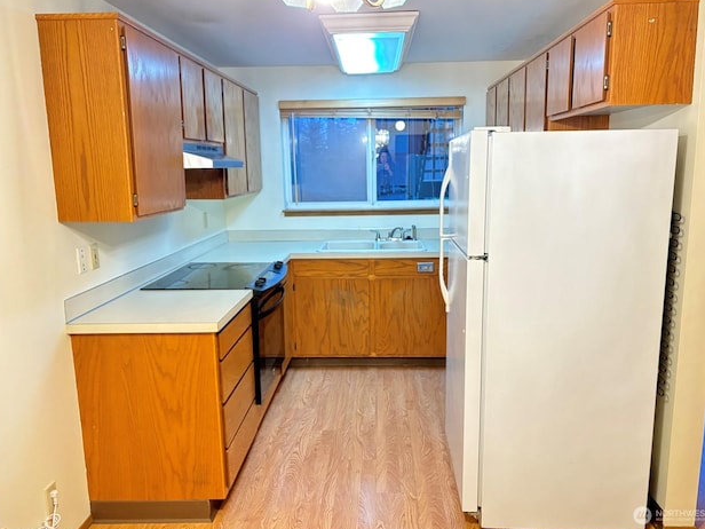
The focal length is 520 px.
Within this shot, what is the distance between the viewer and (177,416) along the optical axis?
7.02 ft

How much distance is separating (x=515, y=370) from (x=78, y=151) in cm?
186

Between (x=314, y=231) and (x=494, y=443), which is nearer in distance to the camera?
(x=494, y=443)

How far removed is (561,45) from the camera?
2403mm

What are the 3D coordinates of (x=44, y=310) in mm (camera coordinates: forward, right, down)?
(1923, -1134, 170)

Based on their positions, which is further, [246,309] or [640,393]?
[246,309]

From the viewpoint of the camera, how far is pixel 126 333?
2078 millimetres

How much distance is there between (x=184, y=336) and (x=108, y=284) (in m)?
0.57

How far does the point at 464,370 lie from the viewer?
2.13m

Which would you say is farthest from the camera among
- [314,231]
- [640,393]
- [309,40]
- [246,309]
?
[314,231]

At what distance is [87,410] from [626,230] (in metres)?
2.22

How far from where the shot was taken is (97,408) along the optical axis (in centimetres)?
213

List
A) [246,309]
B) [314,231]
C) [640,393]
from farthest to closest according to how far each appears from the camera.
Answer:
[314,231]
[246,309]
[640,393]

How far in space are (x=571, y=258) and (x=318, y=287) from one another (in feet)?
6.92

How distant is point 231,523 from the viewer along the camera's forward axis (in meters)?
2.23

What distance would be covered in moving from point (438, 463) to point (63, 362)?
179 cm

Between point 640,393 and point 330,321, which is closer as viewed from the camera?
point 640,393

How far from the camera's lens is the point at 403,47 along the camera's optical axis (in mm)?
3023

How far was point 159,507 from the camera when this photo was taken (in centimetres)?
223

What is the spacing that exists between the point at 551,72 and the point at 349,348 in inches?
88.4

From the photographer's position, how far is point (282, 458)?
272 cm

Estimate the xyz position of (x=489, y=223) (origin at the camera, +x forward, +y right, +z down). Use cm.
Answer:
(194, 51, -15)

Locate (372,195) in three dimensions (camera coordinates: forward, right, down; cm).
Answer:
(434, 17, -58)
